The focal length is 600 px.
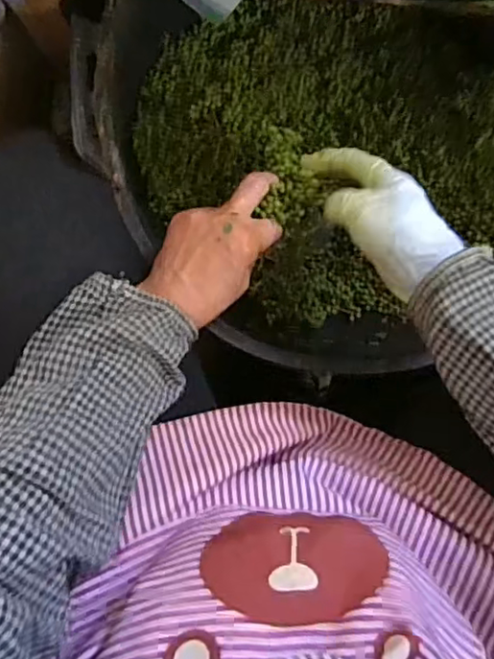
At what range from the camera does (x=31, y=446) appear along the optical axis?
33.0 cm

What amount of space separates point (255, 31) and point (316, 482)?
45.3 cm

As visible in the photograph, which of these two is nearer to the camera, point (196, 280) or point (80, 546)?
point (80, 546)

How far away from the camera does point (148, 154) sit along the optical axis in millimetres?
548

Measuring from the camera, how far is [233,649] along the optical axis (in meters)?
0.329

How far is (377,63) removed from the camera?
0.626m

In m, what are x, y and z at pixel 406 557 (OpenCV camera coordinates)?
(0.091, 0.125, 0.371)

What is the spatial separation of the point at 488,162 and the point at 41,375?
439 mm

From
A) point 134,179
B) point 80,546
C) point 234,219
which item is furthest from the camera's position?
point 134,179

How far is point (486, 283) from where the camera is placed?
36.4 cm

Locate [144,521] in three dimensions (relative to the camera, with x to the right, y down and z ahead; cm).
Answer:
(-6.3, 11.4, 39.7)

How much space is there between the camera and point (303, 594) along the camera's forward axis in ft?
1.134

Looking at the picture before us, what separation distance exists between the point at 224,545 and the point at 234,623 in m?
0.040

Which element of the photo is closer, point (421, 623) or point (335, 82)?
point (421, 623)

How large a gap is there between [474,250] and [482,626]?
8.68 inches

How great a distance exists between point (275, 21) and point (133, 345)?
419 millimetres

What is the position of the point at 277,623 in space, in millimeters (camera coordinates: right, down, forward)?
(16, 145, 337)

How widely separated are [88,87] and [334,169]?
0.212 metres

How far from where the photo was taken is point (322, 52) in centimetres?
61.7

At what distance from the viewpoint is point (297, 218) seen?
455 mm

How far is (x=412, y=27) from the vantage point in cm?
63.1

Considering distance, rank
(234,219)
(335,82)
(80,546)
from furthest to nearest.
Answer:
(335,82), (234,219), (80,546)

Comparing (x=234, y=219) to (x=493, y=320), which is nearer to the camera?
(x=493, y=320)
